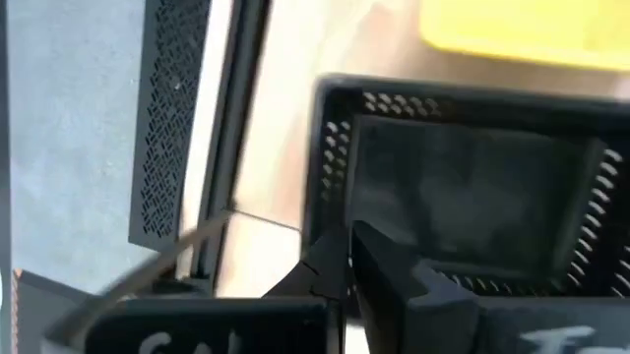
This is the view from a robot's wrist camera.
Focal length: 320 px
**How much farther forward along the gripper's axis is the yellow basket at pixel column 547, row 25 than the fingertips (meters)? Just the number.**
0.114

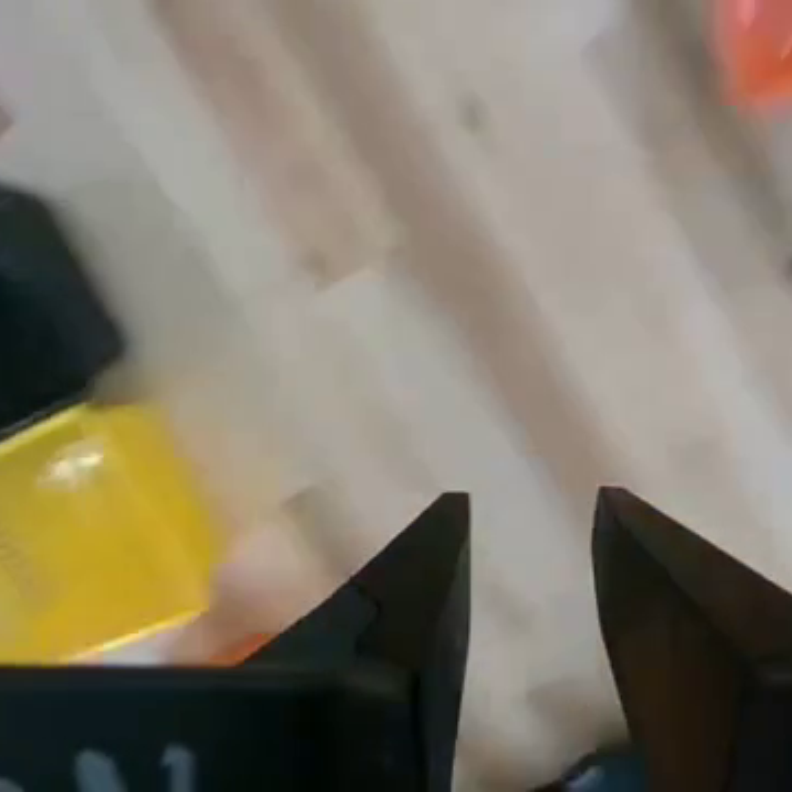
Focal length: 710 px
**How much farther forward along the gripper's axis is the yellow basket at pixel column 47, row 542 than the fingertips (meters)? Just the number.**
0.260

